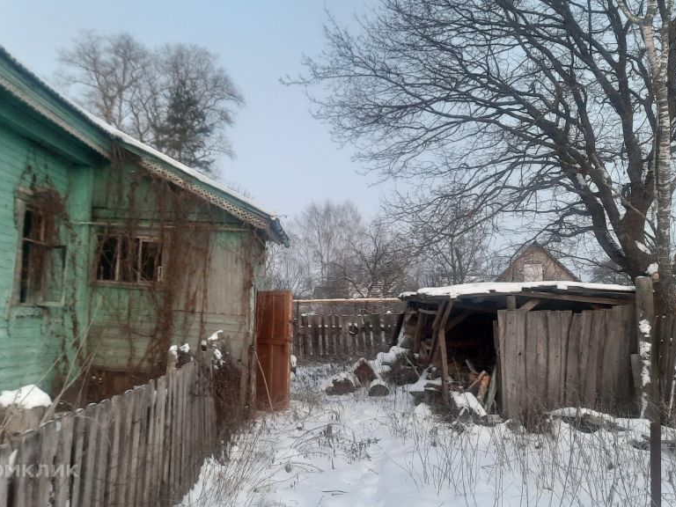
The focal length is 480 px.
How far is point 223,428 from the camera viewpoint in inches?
209

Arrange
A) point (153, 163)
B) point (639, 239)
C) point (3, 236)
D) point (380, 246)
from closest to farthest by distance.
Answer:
point (3, 236)
point (153, 163)
point (639, 239)
point (380, 246)

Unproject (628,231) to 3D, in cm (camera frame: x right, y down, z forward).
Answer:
(581, -45, 944)

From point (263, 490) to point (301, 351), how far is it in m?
10.1

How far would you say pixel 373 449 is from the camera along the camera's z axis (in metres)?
5.64

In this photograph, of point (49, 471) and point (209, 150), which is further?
point (209, 150)

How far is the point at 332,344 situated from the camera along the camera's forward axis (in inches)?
561

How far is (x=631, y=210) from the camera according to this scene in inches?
369

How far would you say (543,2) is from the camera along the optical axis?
10.3 meters

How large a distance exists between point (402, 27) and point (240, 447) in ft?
30.6

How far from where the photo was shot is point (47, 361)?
703 cm

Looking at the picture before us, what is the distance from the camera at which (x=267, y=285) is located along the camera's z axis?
13305mm

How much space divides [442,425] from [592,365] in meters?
2.34

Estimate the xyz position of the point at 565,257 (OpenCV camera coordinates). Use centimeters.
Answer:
(521, 9, 1085)

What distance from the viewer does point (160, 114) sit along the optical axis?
26.4 meters

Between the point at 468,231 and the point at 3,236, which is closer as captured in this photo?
the point at 3,236

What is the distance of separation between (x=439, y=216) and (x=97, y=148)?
644cm

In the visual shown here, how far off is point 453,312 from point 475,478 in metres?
4.70

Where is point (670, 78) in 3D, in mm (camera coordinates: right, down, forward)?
(5918, -3110, 8403)

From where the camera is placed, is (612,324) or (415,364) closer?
(612,324)

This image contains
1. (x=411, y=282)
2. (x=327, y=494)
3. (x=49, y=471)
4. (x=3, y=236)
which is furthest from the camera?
(x=411, y=282)

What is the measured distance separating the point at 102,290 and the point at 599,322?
24.3 feet

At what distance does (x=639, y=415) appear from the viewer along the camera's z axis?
6.04 m
